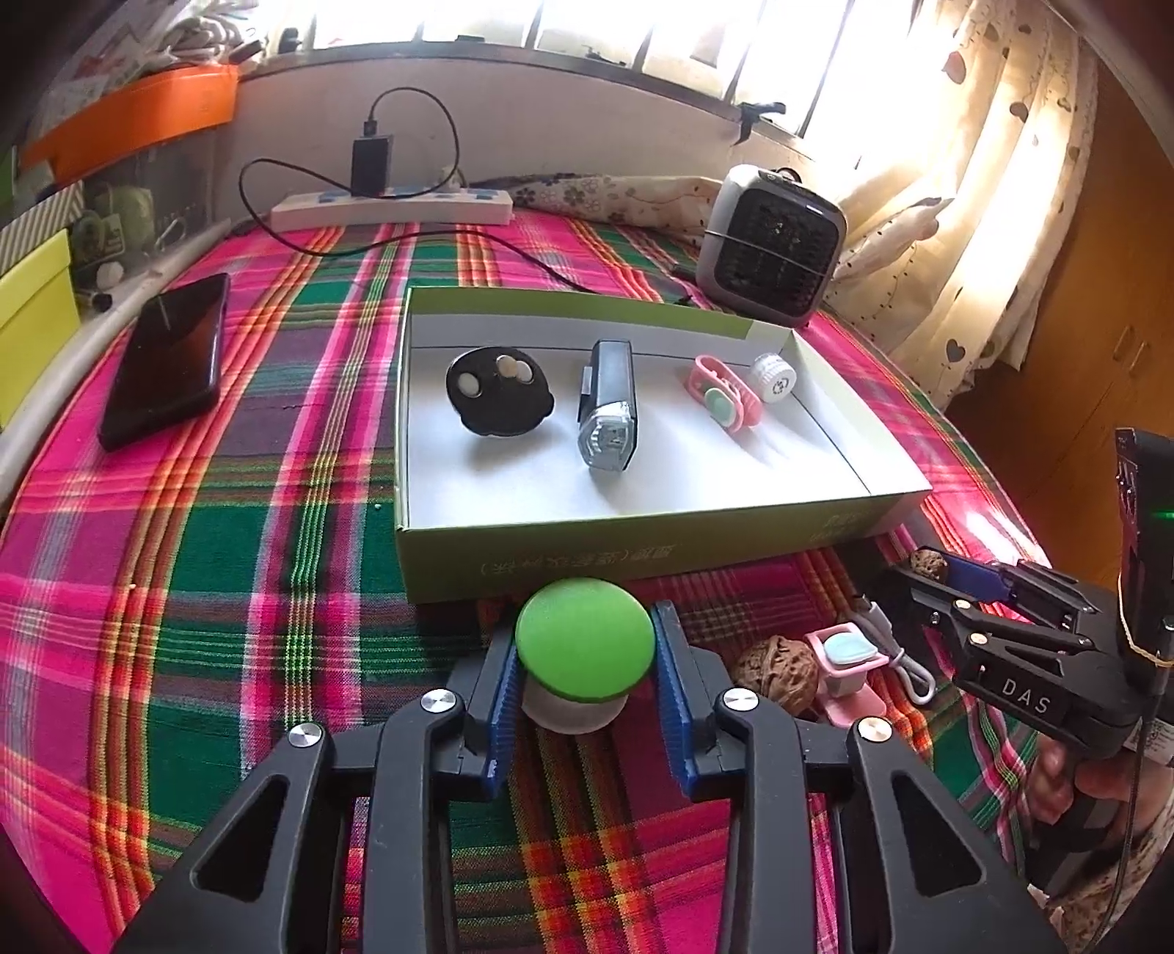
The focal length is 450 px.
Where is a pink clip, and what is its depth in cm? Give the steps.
Position in the image: (706, 372)
Opposite edges: (693, 364), (754, 425)
Size in pixels = sqrt((754 - 693)**2 + (425 - 364)**2) = 86 px
Actual size ~ 4.6 cm
Depth = focal length * actual size / size in pixels = 450 * 4.6 / 86 = 24.1 cm
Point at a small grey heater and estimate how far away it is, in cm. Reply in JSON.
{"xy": [772, 243], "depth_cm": 31.0}
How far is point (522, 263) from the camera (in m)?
0.320
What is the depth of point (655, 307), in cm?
23.2
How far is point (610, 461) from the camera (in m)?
0.179
